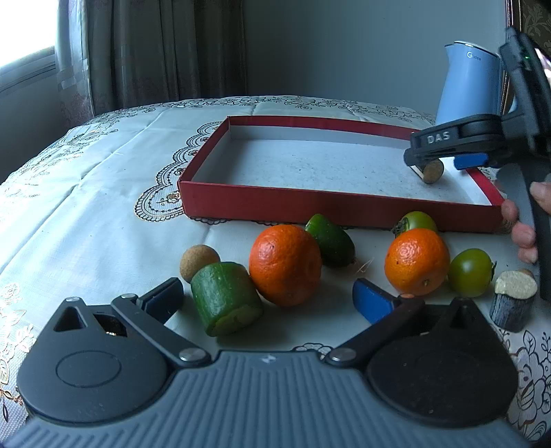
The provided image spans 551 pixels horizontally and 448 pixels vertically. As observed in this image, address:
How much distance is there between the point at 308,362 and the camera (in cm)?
5.8

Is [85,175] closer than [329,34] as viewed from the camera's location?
Yes

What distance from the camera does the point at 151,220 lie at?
8.13 inches

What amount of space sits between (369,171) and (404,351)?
248 mm

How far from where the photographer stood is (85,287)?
0.145 m

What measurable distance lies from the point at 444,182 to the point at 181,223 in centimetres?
29.9

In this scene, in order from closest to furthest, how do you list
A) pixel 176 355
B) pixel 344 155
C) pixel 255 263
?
pixel 176 355 → pixel 255 263 → pixel 344 155

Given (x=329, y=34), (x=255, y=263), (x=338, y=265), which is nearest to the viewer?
(x=255, y=263)

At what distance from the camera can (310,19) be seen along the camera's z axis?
0.913m

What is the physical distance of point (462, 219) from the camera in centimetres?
17.9

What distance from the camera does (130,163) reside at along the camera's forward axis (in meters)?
0.300

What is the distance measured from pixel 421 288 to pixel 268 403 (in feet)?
0.398

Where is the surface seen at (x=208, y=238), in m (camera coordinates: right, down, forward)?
(-0.046, 0.015, 0.190)

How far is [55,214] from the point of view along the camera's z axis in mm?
213

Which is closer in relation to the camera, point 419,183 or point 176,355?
point 176,355

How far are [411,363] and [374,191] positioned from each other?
8.43 inches

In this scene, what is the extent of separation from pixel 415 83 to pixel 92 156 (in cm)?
120.3

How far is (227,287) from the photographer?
4.67 inches

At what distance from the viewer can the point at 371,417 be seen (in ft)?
0.123

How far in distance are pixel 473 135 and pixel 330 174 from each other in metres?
0.155

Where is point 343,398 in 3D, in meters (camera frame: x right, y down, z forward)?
(0.016, 0.039, 0.044)

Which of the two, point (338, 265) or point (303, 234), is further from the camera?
point (338, 265)

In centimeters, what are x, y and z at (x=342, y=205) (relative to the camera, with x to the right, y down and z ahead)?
(5.3, -1.0, 18.1)
